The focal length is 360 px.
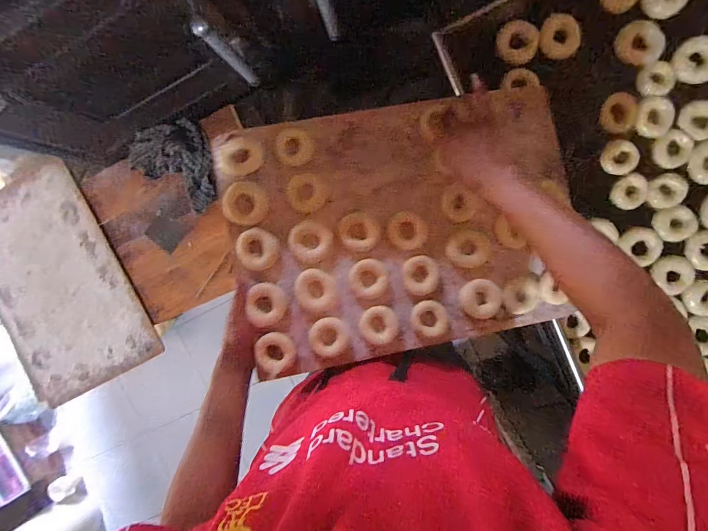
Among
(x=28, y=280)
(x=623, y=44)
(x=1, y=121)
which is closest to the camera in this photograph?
(x=623, y=44)

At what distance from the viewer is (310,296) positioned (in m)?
0.619

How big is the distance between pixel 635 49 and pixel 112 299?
135.4 cm

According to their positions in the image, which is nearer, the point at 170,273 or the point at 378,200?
the point at 378,200

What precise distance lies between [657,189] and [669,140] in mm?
91

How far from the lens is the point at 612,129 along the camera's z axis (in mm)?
691

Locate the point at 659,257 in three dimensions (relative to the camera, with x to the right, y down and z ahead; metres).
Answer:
(0.587, -0.016, 0.698)

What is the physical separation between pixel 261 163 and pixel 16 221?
34.55 inches

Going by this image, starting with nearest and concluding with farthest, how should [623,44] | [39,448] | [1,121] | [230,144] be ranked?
1. [230,144]
2. [623,44]
3. [1,121]
4. [39,448]

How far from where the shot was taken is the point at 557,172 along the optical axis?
0.652m

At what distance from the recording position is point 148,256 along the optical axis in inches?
40.08

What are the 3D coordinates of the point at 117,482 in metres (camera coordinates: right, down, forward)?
(-1.218, 1.115, 1.866)

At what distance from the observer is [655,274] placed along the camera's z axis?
69.3cm

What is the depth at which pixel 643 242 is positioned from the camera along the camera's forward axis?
0.700 m

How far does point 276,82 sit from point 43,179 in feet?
2.352

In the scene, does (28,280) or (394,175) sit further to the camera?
(28,280)

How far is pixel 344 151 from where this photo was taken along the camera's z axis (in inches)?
24.40

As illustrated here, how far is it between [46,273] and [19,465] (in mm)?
1191

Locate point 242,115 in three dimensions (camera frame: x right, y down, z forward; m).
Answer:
(-0.296, -0.398, 0.963)

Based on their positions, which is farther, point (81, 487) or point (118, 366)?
point (81, 487)

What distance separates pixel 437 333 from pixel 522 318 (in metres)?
0.155

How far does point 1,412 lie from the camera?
158.4 cm

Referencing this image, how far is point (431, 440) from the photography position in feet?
1.247
